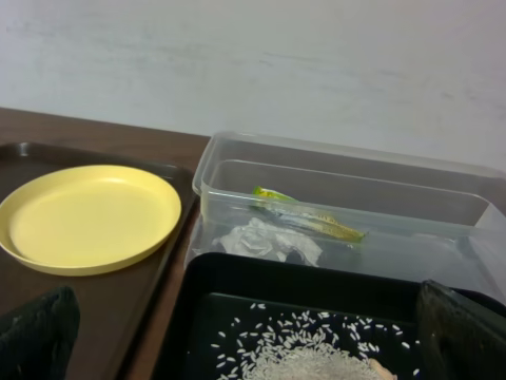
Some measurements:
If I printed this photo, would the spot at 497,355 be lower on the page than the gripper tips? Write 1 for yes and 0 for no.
1

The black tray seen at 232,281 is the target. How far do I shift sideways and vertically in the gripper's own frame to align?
left 7 millimeters, then down 130 millimeters

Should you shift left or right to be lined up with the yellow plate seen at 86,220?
left

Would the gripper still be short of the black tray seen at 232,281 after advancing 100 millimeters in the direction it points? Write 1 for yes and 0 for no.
1

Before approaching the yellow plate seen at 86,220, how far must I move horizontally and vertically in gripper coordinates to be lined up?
left 170 millimeters, then down 116 millimeters

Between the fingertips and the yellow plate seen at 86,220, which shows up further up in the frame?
the yellow plate seen at 86,220

